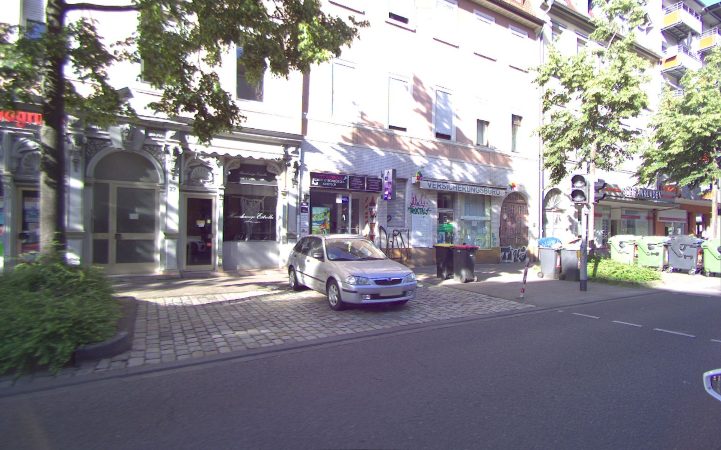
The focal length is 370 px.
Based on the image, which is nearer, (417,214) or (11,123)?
(11,123)

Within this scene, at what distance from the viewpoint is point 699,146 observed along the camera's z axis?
64.2 ft

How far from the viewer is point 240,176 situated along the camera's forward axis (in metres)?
12.0

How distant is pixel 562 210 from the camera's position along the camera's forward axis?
20906 mm

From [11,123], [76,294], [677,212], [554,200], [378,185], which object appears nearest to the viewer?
[76,294]

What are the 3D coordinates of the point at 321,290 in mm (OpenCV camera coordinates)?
(-845, 1203, 7418)

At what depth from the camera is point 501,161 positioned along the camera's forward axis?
17919 mm

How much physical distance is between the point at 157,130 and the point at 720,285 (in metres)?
17.0

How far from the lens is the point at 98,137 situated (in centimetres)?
984

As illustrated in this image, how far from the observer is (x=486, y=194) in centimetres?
1747

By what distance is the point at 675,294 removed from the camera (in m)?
9.33

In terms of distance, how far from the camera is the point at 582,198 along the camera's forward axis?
975cm

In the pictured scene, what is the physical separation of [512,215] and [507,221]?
0.49 metres

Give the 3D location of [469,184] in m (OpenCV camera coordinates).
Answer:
(4.70, -1.85, 16.36)

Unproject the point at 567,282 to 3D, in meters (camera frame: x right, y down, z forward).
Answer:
(6.08, 1.57, 10.97)

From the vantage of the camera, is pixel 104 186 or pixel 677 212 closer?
pixel 104 186

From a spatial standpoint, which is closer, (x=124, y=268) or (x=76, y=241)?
(x=76, y=241)

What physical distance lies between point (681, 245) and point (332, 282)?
1529 cm

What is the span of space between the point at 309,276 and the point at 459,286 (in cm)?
417

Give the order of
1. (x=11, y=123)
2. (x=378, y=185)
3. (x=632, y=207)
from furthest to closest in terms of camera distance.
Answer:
(x=632, y=207) → (x=378, y=185) → (x=11, y=123)

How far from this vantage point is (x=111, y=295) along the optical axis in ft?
18.5

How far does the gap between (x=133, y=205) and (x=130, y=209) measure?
14cm

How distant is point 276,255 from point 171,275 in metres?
3.28
